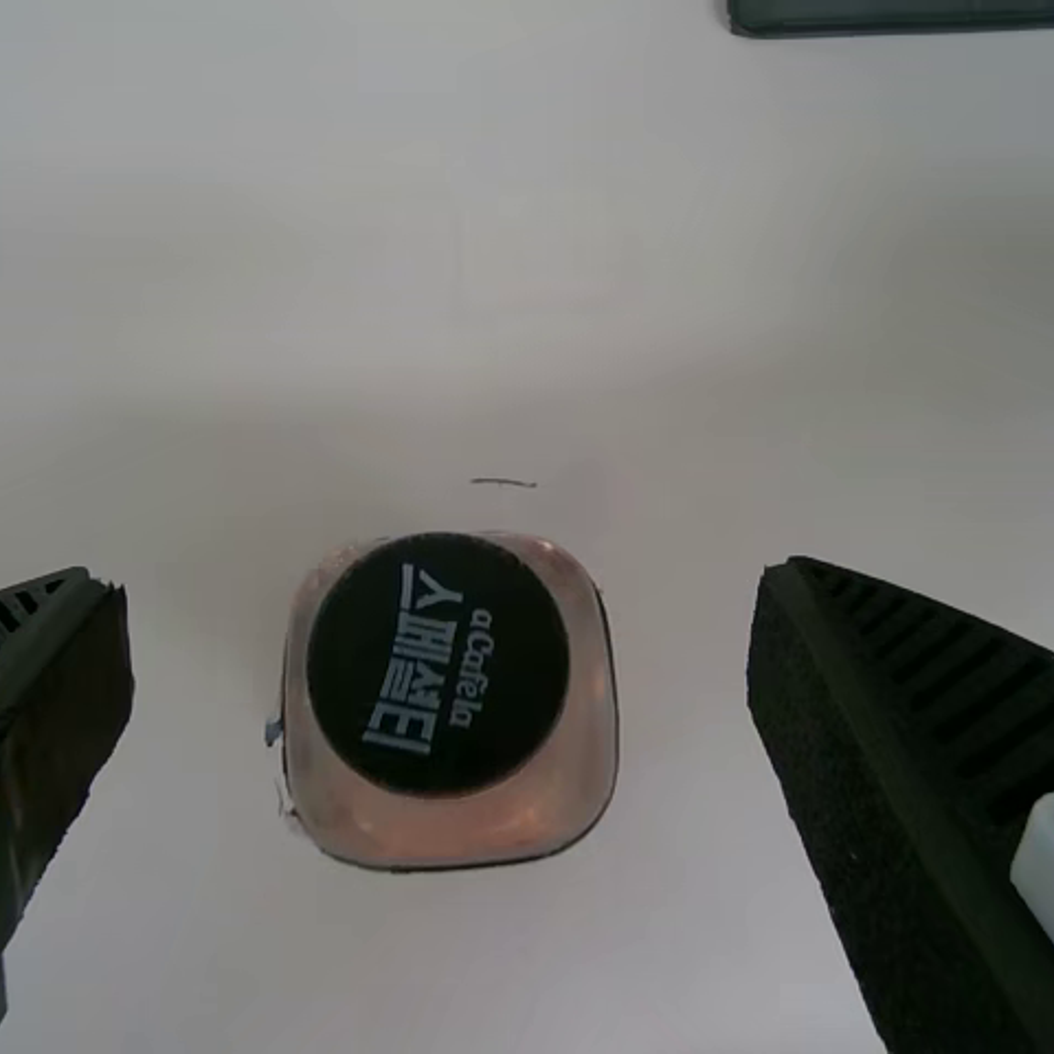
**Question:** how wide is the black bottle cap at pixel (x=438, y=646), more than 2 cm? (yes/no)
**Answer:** Yes

